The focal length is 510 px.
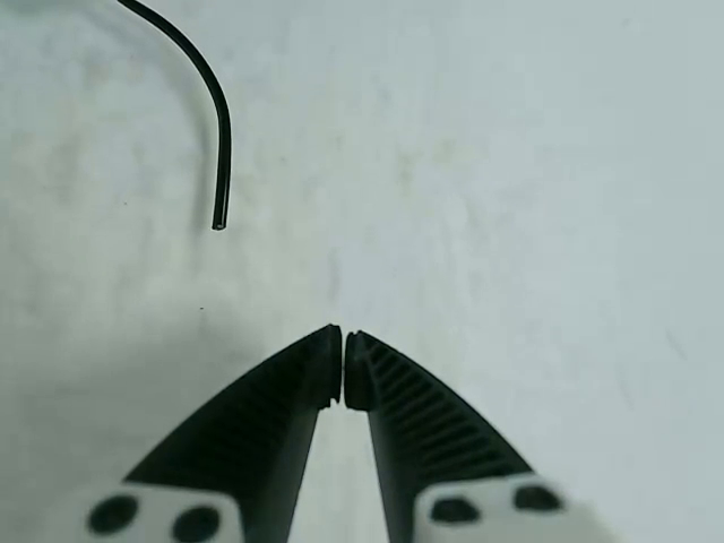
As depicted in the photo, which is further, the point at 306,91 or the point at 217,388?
the point at 306,91

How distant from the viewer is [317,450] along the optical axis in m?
0.169

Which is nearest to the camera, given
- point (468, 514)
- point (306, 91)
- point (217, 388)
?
point (468, 514)

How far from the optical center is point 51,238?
18.0 centimetres

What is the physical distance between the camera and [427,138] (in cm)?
21.9

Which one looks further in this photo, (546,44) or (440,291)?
(546,44)

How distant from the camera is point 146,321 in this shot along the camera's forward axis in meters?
0.176

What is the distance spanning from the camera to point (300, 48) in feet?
0.732

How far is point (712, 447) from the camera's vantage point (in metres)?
0.194

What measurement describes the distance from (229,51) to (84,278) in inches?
4.33

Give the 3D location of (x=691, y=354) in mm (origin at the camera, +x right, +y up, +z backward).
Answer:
(135, -36, -207)

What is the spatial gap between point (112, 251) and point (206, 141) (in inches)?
2.16

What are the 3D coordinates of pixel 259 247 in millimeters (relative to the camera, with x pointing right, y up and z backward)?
(-36, 6, -191)

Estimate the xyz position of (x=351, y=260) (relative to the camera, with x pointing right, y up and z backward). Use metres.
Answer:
(-0.002, 0.001, -0.195)

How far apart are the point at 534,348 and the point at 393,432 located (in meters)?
0.115

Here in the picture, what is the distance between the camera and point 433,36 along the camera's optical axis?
0.780ft

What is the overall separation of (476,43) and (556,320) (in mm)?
133

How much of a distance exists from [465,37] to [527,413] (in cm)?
16.9

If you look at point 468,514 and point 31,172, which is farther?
point 31,172

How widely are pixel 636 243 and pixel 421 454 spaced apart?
17.5cm

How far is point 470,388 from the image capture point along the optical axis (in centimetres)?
18.5

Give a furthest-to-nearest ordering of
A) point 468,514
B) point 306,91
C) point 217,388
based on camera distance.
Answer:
point 306,91
point 217,388
point 468,514

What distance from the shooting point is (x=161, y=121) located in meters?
0.201
